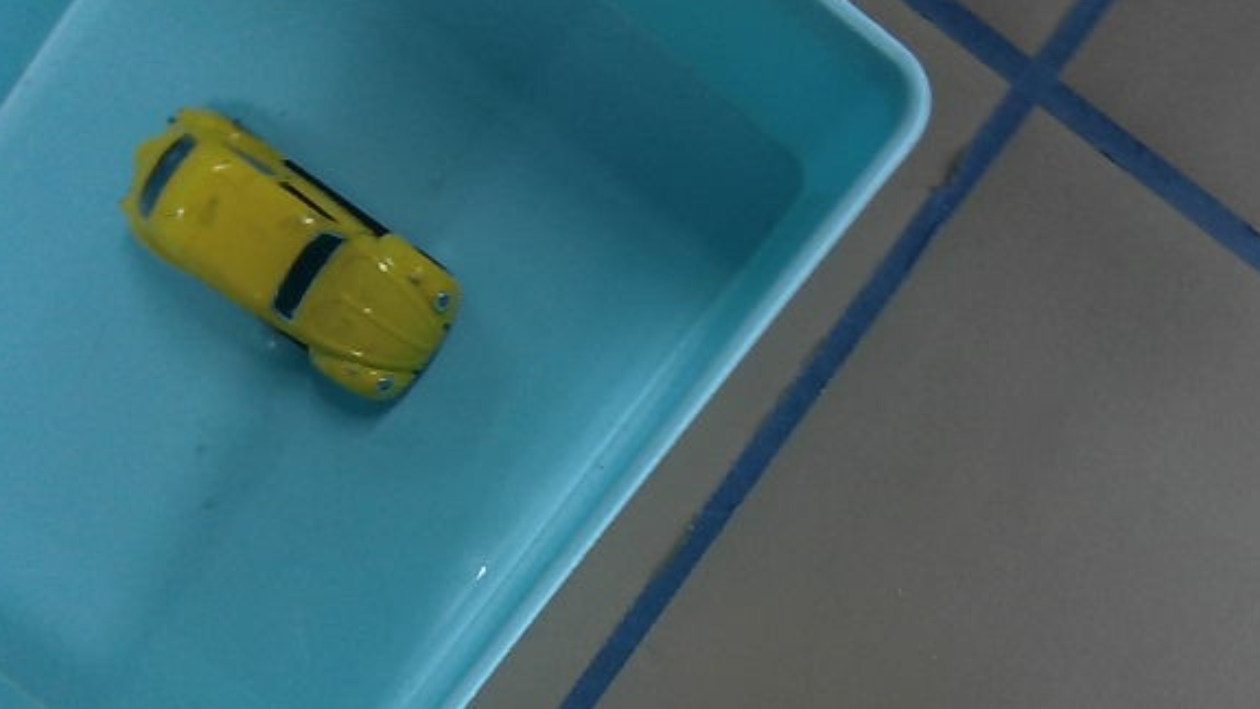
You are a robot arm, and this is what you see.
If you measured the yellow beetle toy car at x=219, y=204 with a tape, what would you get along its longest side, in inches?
~4 inches

